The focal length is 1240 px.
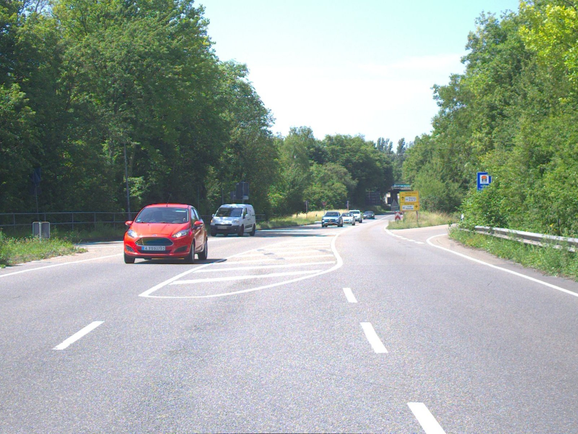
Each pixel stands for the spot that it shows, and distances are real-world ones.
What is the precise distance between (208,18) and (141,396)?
6544cm

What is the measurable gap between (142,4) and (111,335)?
193 feet

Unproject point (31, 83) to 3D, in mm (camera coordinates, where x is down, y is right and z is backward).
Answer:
(-5902, -11434, -54904)

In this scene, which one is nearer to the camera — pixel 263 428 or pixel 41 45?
pixel 263 428

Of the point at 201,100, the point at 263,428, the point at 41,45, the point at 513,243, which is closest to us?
the point at 263,428

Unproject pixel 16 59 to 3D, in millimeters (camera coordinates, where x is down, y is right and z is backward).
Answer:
(-7233, -12615, -57205)

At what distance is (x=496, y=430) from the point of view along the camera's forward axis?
26.7 feet

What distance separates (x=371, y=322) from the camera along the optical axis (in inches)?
595

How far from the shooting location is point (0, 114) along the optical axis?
175 feet

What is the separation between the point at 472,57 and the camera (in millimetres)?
63134

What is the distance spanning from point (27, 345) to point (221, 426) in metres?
4.80

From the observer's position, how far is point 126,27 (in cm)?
6606

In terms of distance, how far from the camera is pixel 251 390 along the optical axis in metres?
9.70

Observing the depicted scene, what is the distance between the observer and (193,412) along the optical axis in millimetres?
8710

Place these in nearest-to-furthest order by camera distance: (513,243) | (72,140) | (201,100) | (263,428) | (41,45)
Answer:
(263,428)
(513,243)
(41,45)
(72,140)
(201,100)

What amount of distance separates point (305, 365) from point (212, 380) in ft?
3.94

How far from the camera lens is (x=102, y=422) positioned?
841 centimetres

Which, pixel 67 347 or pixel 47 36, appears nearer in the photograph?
pixel 67 347

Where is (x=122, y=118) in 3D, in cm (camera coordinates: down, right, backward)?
(-514, -875, -6479)

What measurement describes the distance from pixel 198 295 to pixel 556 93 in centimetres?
2791

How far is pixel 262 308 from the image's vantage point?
1702 centimetres

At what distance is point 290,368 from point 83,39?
57000 millimetres

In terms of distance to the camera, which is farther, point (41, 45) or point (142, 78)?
point (142, 78)
